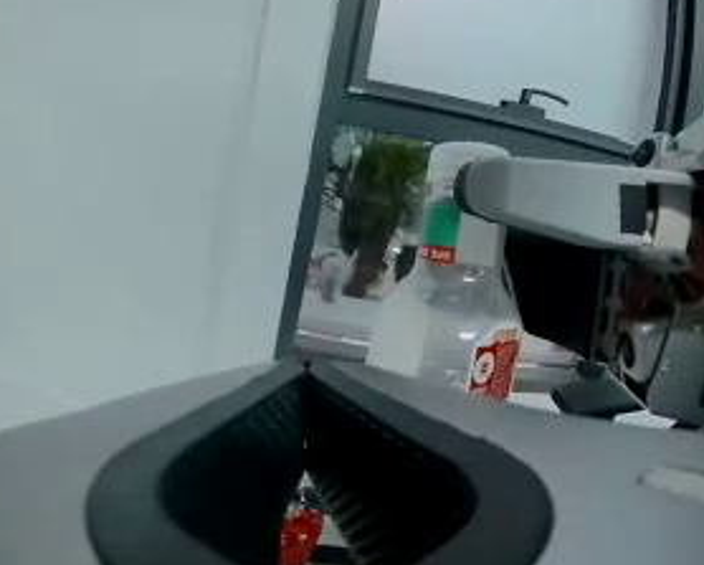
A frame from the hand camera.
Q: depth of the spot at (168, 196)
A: 55.2 centimeters.
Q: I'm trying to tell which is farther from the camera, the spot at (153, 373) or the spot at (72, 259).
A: The spot at (153, 373).
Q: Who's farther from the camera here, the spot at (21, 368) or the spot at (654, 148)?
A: The spot at (21, 368).
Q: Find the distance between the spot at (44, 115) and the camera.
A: 48.5 centimeters.
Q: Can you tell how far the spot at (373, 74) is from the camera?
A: 76.0 centimeters.
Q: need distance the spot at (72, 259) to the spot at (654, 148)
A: 80.4 centimeters.
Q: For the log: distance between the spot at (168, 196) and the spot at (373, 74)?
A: 52.2 centimeters.
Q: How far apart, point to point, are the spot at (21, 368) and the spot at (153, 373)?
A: 35.9 centimeters.
